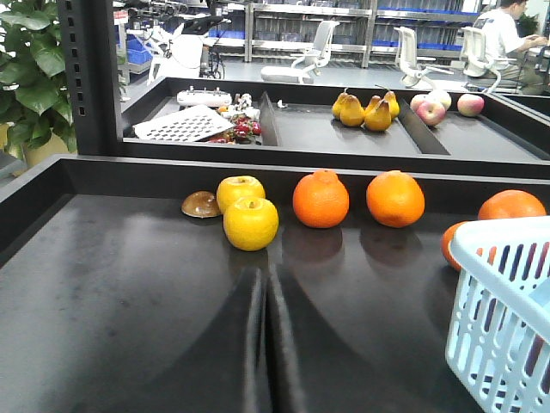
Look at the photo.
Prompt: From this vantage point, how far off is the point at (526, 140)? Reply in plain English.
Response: Around 123.8 centimetres.

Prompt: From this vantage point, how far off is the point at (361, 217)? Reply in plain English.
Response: Around 77.2 centimetres.

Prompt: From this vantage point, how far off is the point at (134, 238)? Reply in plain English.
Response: Around 65.8 centimetres.

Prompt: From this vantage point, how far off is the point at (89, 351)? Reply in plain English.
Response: Around 44.9 centimetres.

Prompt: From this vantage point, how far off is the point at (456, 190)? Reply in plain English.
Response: Around 78.2 centimetres.

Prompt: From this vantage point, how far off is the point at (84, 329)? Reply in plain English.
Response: Around 47.6 centimetres.

